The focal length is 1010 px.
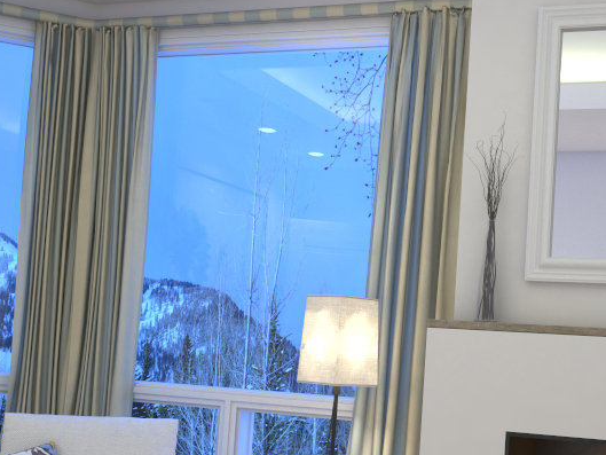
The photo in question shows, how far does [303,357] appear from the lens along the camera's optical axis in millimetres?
3679

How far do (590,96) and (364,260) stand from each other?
1202 millimetres

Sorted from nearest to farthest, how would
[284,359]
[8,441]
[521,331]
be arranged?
1. [521,331]
2. [8,441]
3. [284,359]

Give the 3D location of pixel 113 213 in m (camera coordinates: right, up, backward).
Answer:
(-0.82, 0.06, -4.54)

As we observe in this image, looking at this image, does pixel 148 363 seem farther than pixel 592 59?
Yes

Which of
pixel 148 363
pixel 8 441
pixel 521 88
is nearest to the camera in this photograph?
pixel 521 88

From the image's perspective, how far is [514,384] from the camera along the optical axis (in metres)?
3.23

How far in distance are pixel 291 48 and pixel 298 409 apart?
152cm

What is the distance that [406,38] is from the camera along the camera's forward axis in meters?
4.02

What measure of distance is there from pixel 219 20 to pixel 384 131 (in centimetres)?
92

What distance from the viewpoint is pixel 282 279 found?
4283 millimetres

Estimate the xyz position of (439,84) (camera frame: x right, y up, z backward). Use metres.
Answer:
(0.53, 0.55, -3.92)

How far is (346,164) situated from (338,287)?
1.67ft

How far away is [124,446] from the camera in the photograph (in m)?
3.83

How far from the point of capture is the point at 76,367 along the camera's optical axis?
448cm

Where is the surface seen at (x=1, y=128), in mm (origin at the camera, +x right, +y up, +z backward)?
(-1314, 428, -4651)

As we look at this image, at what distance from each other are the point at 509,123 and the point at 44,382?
235 cm

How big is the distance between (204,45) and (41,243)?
1.11 m

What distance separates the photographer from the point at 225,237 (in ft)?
14.5

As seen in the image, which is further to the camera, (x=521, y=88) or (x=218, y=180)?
(x=218, y=180)

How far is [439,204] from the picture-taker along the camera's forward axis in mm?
3880

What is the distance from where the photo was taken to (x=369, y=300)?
3.66 meters

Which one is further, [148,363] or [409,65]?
[148,363]
